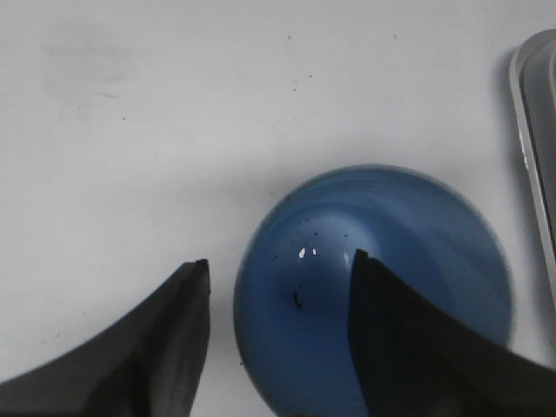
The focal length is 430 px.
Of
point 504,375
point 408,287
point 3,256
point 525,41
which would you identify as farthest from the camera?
point 525,41

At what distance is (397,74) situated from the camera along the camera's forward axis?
0.655 feet

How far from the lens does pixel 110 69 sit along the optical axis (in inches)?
7.44

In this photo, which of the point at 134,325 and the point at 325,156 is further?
the point at 325,156

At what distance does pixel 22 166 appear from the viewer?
18.5cm

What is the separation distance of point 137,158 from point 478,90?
16.2 centimetres

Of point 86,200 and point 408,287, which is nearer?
point 408,287

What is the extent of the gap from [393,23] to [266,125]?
0.256 feet

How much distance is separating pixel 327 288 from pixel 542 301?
10.2 cm

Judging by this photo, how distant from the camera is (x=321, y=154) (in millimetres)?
196

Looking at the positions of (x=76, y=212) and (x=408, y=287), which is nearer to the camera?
(x=408, y=287)

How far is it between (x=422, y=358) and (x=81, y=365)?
5.8 centimetres

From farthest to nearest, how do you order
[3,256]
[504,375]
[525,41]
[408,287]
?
1. [525,41]
2. [3,256]
3. [408,287]
4. [504,375]

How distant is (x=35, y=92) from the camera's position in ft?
0.611

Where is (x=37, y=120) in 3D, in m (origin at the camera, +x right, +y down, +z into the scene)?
(-0.104, -0.038, 0.186)

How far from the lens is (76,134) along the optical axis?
18.7 centimetres

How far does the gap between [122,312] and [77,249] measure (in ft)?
0.110

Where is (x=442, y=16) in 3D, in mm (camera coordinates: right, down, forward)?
(78, -92, 202)

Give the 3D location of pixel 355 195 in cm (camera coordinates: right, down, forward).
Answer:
(3.5, -0.6, 19.0)

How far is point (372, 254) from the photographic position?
0.192m

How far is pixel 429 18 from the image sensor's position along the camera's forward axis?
201mm

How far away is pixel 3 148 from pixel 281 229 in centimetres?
12.4

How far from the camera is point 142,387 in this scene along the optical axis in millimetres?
77
